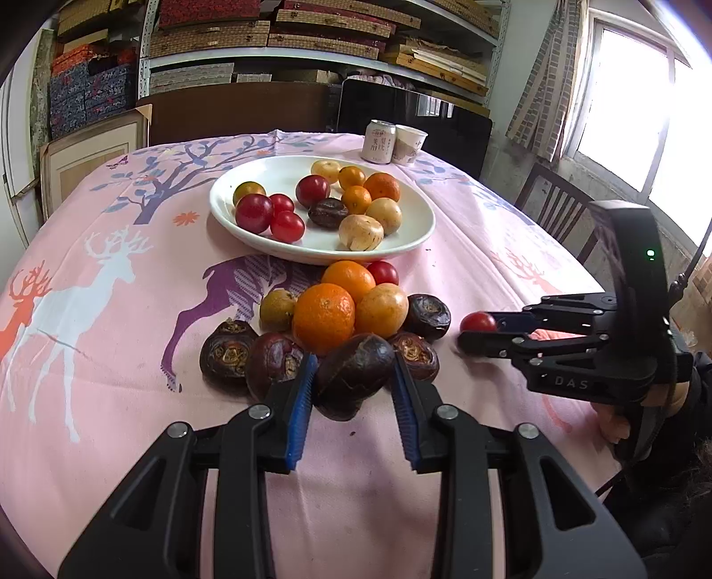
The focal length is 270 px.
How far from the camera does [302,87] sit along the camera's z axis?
0.968 metres

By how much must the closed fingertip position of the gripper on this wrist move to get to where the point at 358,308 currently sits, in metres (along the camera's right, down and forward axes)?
(0.004, -0.025, 0.047)

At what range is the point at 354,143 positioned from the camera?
62.0 centimetres

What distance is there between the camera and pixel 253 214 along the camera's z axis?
0.229 meters

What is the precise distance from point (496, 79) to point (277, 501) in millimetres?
2129

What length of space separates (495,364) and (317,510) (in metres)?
0.166

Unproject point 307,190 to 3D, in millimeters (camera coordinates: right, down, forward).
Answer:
(-50, -115, 289)

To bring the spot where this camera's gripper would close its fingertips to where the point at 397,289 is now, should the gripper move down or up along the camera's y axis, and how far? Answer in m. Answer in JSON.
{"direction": "up", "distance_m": 0.037}

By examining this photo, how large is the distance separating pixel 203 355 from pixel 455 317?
0.199 m

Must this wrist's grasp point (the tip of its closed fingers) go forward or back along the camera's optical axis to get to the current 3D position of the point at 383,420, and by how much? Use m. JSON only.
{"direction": "forward", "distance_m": 0.020}

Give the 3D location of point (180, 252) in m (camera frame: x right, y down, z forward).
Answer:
(-0.167, -0.040, 0.227)

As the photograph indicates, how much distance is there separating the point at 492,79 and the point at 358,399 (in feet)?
6.731

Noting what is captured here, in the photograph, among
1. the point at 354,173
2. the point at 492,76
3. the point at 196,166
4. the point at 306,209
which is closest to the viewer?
the point at 306,209

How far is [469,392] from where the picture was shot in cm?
17.1

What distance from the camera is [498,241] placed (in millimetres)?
354

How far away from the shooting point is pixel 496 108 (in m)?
1.293

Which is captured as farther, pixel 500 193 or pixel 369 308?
pixel 500 193

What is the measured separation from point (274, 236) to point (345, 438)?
0.602 feet

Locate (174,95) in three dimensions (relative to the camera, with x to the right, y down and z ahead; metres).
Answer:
(-0.763, -0.850, 0.750)

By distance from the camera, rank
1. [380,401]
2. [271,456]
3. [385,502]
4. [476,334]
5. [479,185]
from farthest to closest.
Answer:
[479,185]
[476,334]
[380,401]
[385,502]
[271,456]

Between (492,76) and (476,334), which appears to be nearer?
(476,334)

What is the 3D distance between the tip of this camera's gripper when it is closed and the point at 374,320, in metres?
0.047

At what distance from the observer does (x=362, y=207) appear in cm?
29.4

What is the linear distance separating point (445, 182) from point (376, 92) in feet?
2.861

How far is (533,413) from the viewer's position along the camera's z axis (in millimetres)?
158

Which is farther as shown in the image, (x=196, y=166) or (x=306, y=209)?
(x=196, y=166)

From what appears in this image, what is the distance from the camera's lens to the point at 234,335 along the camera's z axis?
15.3 cm
